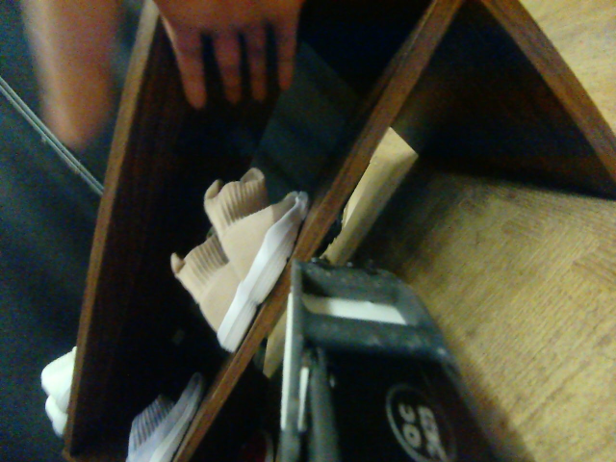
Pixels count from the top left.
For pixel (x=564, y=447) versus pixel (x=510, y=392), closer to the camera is pixel (x=564, y=447).
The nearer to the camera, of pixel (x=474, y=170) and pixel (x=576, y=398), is pixel (x=576, y=398).
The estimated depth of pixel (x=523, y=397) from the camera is 0.13 meters.
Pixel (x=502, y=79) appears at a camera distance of 0.13 meters.
